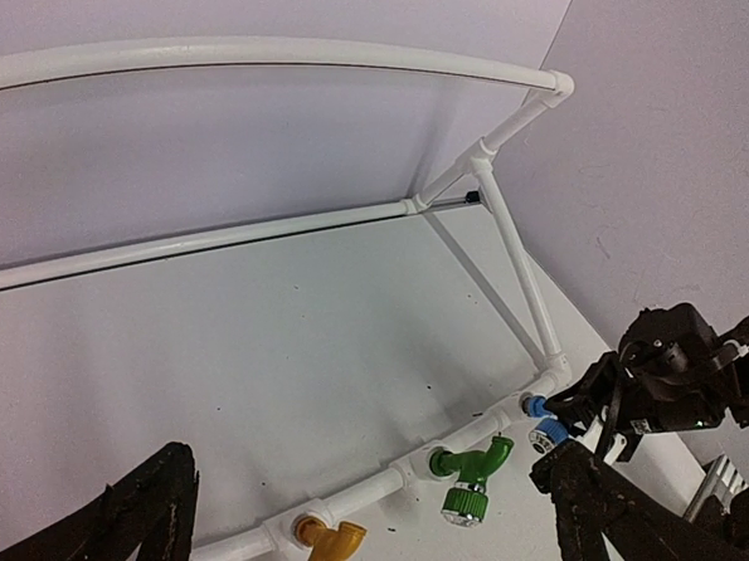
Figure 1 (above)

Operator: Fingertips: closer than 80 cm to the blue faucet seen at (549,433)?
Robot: Yes.
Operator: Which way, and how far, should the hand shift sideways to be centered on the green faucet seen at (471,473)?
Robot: 8.0 cm right.
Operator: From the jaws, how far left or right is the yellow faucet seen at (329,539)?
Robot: 3.6 cm left.
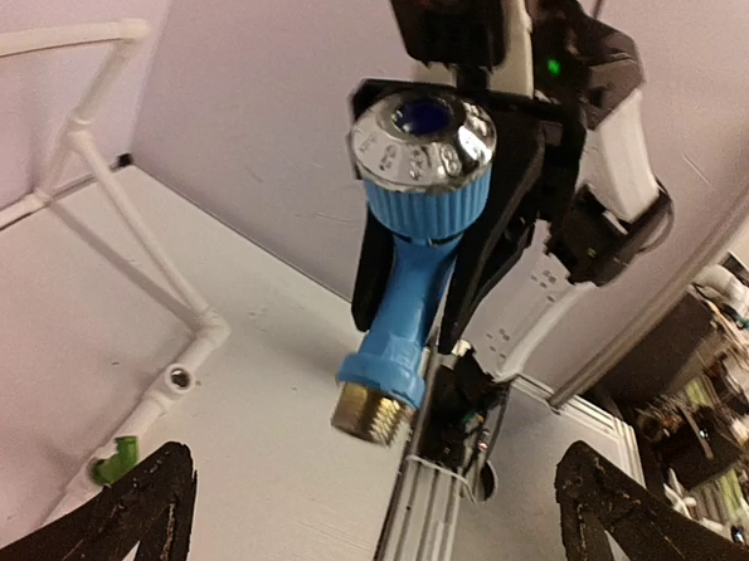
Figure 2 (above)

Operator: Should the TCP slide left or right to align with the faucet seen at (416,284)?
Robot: Right.
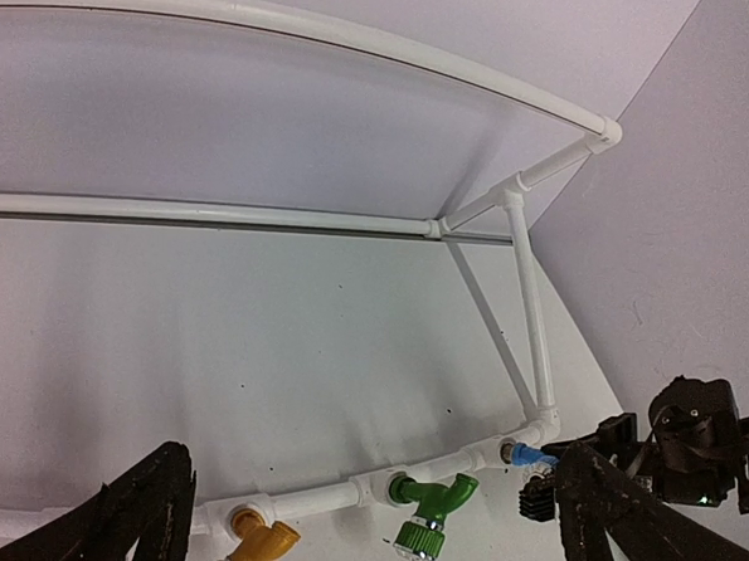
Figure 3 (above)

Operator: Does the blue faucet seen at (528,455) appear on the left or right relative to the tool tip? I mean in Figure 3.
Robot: Right.
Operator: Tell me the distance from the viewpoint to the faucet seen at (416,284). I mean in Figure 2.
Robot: 12.9 cm.
